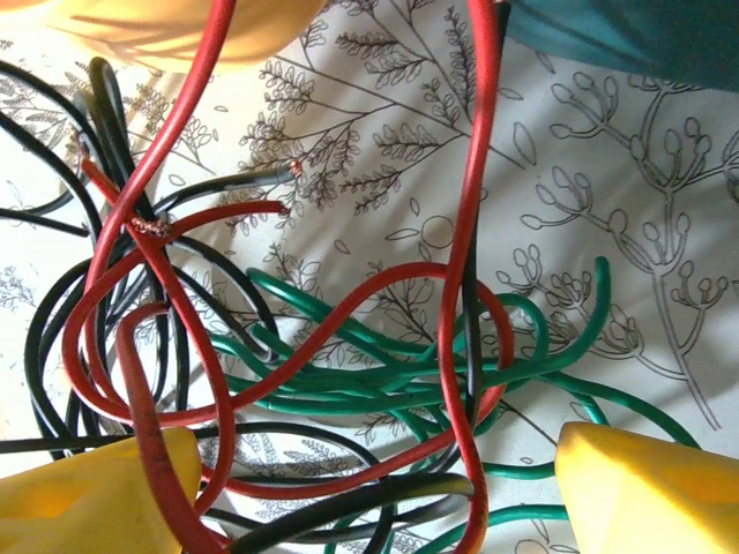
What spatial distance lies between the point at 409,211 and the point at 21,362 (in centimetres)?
16.2

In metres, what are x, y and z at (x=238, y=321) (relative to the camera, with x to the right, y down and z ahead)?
(-0.042, 0.014, 0.141)

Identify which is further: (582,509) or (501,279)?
(501,279)

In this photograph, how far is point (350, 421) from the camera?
13.3 cm

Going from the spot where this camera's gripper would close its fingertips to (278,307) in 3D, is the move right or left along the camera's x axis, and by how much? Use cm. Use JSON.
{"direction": "left", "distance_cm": 3.0}

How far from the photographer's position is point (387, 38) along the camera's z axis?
12.2 cm

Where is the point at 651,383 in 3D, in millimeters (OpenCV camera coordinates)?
(68, 26, 108)

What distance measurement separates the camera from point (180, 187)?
14.5 cm

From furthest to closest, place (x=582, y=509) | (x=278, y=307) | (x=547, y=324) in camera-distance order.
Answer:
(x=278, y=307) → (x=547, y=324) → (x=582, y=509)

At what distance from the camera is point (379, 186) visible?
0.12 m

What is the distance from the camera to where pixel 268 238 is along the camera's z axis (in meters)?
0.14

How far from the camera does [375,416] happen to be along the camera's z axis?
0.427ft

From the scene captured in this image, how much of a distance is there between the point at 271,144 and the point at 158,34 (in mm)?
47

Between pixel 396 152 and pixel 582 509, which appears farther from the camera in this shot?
pixel 396 152

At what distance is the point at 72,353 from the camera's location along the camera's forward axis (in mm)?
96

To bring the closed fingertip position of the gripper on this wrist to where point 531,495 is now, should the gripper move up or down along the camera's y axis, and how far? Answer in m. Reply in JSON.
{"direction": "down", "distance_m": 0.022}

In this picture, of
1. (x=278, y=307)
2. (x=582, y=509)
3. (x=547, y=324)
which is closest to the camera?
(x=582, y=509)

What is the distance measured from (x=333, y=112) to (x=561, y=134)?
61mm

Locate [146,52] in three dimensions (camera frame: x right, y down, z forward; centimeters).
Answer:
(-5.1, -5.0, 10.0)

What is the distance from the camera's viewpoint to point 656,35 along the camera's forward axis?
0.10 metres

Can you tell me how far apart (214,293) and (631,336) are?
4.69 inches

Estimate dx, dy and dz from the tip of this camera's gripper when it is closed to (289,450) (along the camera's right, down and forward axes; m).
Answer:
(-0.027, 0.018, 0.046)

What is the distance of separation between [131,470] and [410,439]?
2.99 inches

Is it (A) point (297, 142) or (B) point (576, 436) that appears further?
(A) point (297, 142)

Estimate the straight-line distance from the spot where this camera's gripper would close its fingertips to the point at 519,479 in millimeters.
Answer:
49

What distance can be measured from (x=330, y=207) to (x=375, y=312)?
3.3cm

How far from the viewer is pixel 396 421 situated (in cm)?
12.8
